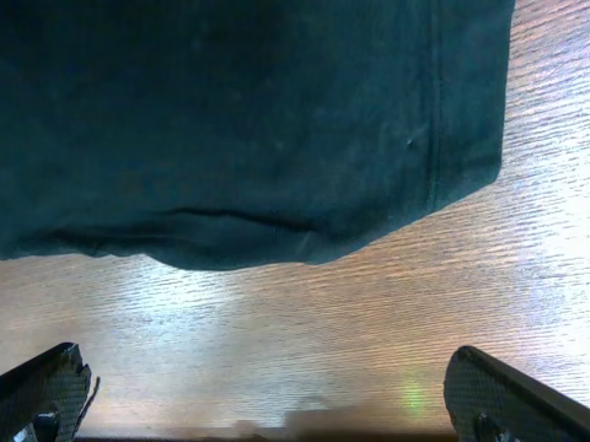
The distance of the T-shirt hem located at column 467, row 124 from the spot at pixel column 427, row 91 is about 1.9 centimetres.
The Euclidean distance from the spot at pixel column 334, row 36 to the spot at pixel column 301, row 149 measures 4.4 centimetres.
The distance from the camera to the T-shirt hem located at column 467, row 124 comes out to 14.5 centimetres.
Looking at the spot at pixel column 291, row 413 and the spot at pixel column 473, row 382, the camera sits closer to the spot at pixel column 473, row 382.
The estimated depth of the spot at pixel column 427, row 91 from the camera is 14.1 centimetres.
